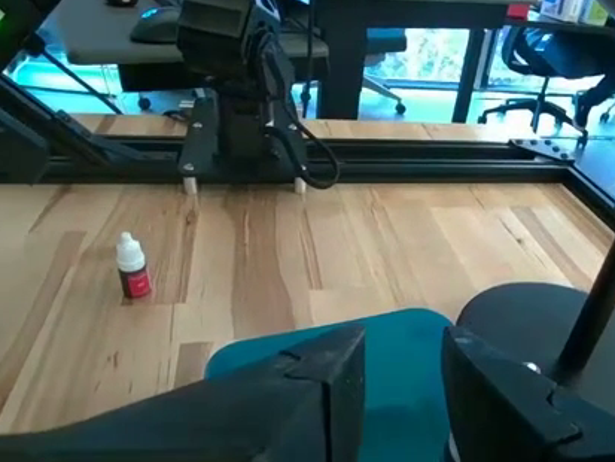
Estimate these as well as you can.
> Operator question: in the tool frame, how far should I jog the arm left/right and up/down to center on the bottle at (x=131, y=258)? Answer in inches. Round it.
The sideways and vertical offset from the gripper's axis to the bottle at (x=131, y=258) is 7 in to the left and 2 in down.
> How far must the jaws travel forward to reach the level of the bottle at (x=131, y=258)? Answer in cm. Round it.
Looks like 21 cm.
